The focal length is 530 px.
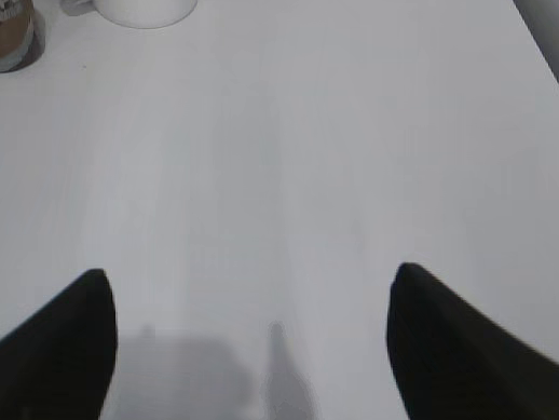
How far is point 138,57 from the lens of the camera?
402mm

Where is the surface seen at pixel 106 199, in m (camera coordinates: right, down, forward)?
(-0.108, -0.007, 0.326)

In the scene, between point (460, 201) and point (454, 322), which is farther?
point (460, 201)

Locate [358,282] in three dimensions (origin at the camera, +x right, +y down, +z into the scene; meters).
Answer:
(0.046, 0.042, 0.313)

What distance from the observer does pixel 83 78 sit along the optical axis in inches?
15.08

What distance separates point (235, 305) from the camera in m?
0.30

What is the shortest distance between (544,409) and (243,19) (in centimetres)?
41.8

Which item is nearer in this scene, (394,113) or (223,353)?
(223,353)

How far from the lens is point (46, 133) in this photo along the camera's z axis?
13.78 inches

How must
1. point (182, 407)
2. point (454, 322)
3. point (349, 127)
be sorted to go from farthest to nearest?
point (349, 127) → point (182, 407) → point (454, 322)

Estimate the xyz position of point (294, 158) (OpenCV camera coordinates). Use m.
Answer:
(0.010, -0.035, 0.360)

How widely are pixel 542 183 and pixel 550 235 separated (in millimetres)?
43

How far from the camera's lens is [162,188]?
335mm

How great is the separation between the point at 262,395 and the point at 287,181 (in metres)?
0.14

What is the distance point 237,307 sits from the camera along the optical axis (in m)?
0.30

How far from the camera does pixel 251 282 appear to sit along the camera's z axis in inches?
12.02

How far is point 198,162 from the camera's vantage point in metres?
0.35

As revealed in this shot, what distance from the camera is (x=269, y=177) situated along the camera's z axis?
1.146 feet

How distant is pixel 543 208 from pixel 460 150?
66mm

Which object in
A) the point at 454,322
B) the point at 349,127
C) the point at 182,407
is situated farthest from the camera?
the point at 349,127

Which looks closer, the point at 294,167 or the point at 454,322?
the point at 454,322

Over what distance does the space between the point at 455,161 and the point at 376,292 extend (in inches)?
4.86
